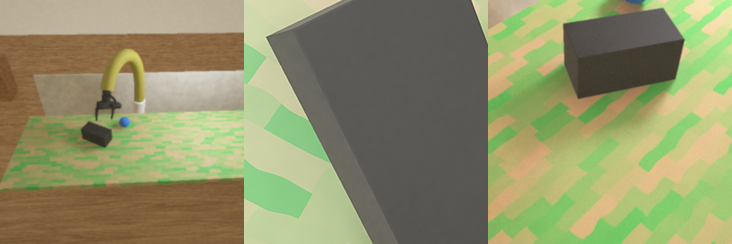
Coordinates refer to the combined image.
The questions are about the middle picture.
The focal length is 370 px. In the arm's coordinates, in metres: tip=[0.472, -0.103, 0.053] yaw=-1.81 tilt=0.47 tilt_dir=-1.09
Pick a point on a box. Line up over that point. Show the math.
Box: pixel (413, 110)
Spot straight below the gripper: (287, 134)
Error right in the image ~ 0.040 m
Error up in the image ~ 0.025 m
Image right, in the arm's axes = (cos(yaw), sin(yaw)) = (cos(-1.81), sin(-1.81)) = (-0.237, -0.972)
Image up, in the arm's axes = (-sin(yaw), cos(yaw)) = (0.972, -0.237)
Move = error right * image right + error up * image up = 0.040 * (-0.237, -0.972) + 0.025 * (0.972, -0.237) = (0.015, -0.045) m
Goal = tip + move = (0.472, -0.103) + (0.015, -0.045) = (0.487, -0.148) m
Distance to move = sqrt(0.015**2 + (-0.045)**2) = 0.047 m
Lined up to begin with (within 0.02 m)? 0.047 >= 0.02, so no
